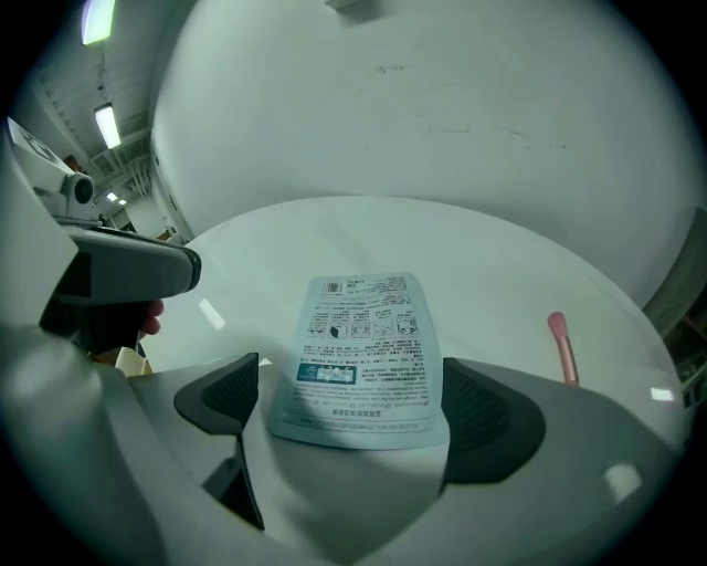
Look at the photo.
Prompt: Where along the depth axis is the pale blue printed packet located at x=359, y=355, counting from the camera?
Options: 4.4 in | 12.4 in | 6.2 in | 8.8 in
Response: 4.4 in

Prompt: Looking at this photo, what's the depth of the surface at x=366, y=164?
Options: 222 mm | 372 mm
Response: 372 mm

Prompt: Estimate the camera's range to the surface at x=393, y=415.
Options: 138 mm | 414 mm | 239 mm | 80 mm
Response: 80 mm

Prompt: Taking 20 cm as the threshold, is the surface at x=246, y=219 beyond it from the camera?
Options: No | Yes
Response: Yes

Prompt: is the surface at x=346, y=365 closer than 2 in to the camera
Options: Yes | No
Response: No

